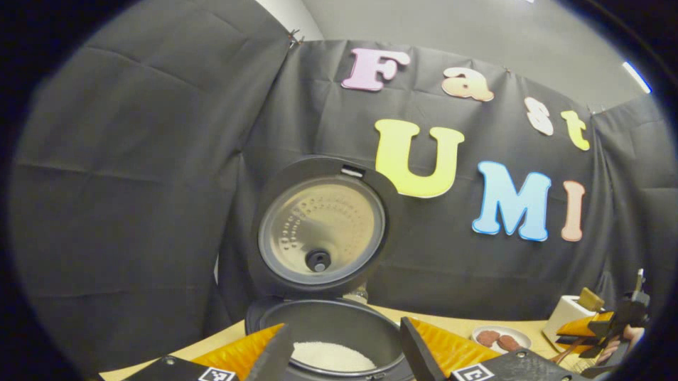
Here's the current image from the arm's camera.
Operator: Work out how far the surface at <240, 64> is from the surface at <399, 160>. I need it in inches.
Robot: 34.3 inches
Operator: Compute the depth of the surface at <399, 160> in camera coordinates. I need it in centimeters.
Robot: 87.2 centimeters
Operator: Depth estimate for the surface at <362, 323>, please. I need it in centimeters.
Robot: 35.9 centimeters
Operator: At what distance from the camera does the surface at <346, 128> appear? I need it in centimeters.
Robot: 94.7 centimeters
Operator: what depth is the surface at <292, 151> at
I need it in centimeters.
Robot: 93.1 centimeters
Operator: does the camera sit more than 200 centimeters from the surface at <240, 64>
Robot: no
